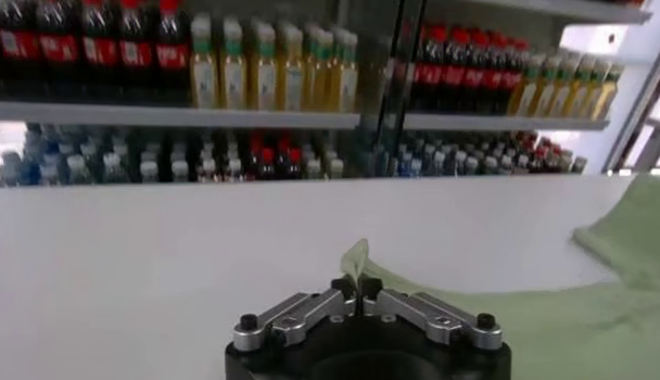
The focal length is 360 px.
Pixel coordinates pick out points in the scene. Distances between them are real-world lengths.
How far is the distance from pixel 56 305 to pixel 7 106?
72.8cm

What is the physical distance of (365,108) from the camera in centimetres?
94.7

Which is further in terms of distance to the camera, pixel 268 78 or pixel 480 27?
pixel 480 27

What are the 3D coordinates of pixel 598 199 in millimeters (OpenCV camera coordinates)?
(405, 14, 524)

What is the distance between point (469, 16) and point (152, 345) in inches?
55.89

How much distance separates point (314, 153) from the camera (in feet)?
3.75

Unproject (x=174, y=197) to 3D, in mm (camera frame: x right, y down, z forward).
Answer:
(-171, 8, 394)

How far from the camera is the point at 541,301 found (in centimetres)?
31.2

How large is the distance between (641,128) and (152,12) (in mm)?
1511

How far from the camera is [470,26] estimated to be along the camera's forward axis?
1.29m

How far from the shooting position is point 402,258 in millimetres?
346

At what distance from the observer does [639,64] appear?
6.488 ft

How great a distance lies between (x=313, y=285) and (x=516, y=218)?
0.29m

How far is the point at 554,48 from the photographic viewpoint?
1378 mm

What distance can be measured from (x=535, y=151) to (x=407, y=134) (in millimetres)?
488

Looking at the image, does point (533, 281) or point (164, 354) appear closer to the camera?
point (164, 354)

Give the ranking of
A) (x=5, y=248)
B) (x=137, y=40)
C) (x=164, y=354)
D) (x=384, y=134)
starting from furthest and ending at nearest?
1. (x=384, y=134)
2. (x=137, y=40)
3. (x=5, y=248)
4. (x=164, y=354)

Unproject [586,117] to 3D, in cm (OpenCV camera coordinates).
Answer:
(91.5, -25.7, 124.4)

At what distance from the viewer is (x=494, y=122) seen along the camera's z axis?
1.12 metres

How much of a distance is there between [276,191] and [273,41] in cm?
57.0

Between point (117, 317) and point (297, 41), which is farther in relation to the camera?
point (297, 41)

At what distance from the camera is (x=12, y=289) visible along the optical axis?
10.39 inches

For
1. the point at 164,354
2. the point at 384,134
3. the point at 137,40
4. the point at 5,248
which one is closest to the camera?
the point at 164,354
